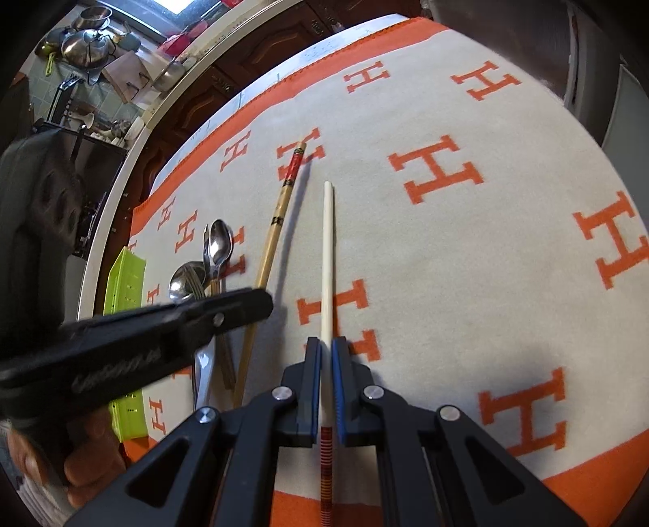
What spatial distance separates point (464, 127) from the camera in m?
0.122

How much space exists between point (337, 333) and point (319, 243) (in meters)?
0.058

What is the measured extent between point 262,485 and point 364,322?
0.313ft

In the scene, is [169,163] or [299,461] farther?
[169,163]

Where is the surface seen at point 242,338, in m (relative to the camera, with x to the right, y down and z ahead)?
(-0.059, 0.043, 0.165)

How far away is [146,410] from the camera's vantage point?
23.6 cm

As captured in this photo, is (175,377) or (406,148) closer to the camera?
(406,148)

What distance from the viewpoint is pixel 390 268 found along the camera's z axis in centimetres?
12.7

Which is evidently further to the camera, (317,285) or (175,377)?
(175,377)

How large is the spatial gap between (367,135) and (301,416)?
180mm

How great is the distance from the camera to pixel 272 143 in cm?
22.0

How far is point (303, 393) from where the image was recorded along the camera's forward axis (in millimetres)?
80

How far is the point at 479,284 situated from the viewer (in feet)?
0.331

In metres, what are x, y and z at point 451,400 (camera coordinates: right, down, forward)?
(0.058, 0.056, 0.093)

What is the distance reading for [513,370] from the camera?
0.268ft

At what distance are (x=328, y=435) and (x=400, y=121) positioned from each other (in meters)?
0.208

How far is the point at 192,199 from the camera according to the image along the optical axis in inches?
11.16
